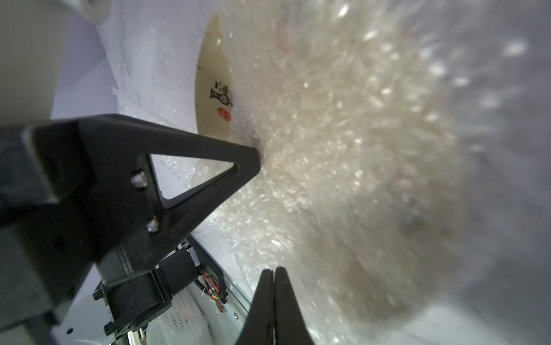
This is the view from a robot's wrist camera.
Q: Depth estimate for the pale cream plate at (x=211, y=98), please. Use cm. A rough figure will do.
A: That's 13 centimetres.
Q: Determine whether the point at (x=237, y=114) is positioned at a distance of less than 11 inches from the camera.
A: Yes.
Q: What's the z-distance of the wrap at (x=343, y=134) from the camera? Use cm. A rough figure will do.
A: 8 centimetres.
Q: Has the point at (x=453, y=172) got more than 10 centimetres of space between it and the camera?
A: No.
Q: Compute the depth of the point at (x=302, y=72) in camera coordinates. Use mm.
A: Approximately 83 millimetres.
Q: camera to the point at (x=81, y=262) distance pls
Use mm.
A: Roughly 73 millimetres from the viewpoint.
